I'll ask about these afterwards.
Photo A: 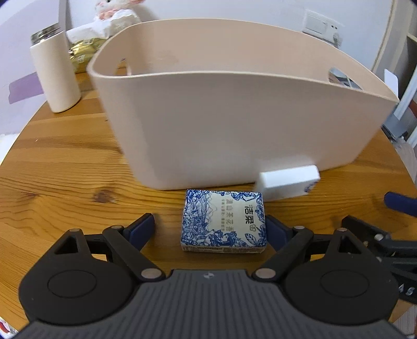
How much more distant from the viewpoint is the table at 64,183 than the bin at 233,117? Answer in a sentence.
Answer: The distance from the camera to the table at 64,183 exceeds that to the bin at 233,117 by 2.7 inches.
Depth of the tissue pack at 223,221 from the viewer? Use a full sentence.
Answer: The distance from the camera to the tissue pack at 223,221 comes out to 5.3 inches.
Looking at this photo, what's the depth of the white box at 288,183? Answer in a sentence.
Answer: From the viewpoint of this photo, the white box at 288,183 is 6.1 inches away.
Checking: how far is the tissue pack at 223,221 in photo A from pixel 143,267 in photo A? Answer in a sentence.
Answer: The distance separating the tissue pack at 223,221 in photo A and pixel 143,267 in photo A is roughly 3.1 inches.
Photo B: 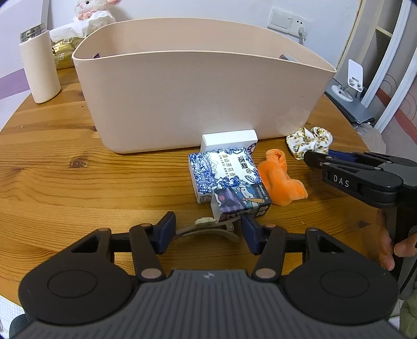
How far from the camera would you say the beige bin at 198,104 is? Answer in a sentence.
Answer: The estimated depth of the beige bin at 198,104 from the camera is 6.4 inches.
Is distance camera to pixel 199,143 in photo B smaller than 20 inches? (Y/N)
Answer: Y
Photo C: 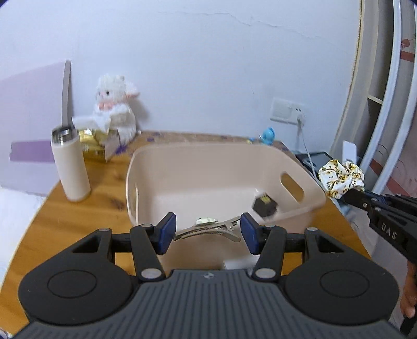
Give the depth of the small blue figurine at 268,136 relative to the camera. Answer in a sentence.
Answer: The picture puts the small blue figurine at 268,136 at a depth of 26.7 inches.
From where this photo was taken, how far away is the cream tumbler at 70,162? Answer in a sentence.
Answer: The scene depth at the cream tumbler at 70,162 is 11.9 inches.
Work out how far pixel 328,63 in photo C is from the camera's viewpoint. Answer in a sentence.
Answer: Along the camera's viewing axis, pixel 328,63 in photo C is 23.9 inches out.
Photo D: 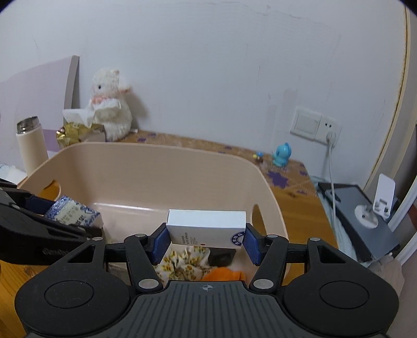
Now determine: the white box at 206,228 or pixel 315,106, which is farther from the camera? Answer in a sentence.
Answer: Of the white box at 206,228 and pixel 315,106, the one with the larger depth is pixel 315,106.
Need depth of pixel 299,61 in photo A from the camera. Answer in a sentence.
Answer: The distance from the camera to pixel 299,61 in photo A comes out to 10.4 inches.
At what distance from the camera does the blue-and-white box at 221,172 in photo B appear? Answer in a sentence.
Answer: The distance from the camera to the blue-and-white box at 221,172 in photo B comes out to 7.1 inches.
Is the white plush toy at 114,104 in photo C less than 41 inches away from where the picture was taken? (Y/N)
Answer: Y
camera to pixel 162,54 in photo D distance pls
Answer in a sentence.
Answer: Pixel 162,54 in photo D has a depth from the camera of 19.1 inches.
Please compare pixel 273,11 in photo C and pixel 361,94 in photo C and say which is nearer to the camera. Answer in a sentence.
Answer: The nearer to the camera, of pixel 273,11 in photo C and pixel 361,94 in photo C, is pixel 273,11 in photo C.
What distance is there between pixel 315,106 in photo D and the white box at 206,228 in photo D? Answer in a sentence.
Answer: The Euclidean distance from pixel 315,106 in photo D to the white box at 206,228 in photo D measures 22.0 inches.
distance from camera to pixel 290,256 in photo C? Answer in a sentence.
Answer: The camera sees pixel 290,256 in photo C at a depth of 12.0 inches.
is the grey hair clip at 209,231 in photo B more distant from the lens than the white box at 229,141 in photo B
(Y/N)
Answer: N
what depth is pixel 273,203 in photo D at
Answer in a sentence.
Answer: As far as I can tell, pixel 273,203 in photo D is 7.8 inches from the camera.
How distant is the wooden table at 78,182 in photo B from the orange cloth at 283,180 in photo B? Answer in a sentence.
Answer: The actual distance between the orange cloth at 283,180 in photo B and the wooden table at 78,182 in photo B is close to 8.3 inches.
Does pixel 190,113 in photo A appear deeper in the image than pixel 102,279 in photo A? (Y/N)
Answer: Y
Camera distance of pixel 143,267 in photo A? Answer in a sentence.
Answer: As far as I can tell, pixel 143,267 in photo A is 2.5 inches from the camera.
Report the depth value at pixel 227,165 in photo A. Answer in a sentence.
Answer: Seen from the camera, pixel 227,165 in photo A lies at a depth of 5.7 inches.
